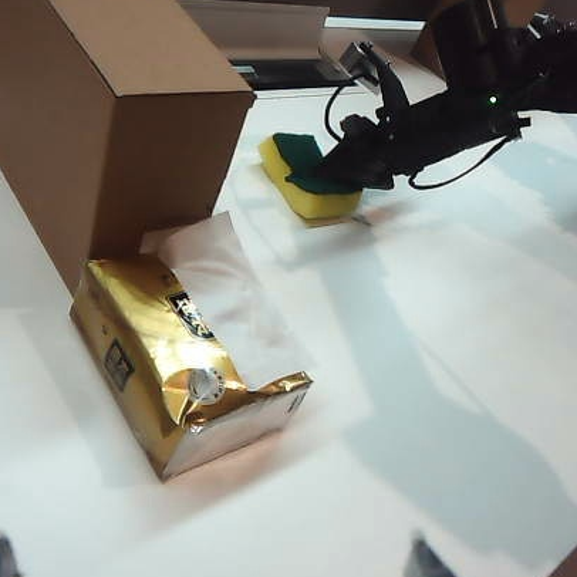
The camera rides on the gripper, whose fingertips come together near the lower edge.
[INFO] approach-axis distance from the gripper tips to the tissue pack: 0.240 m
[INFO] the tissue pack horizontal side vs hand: left
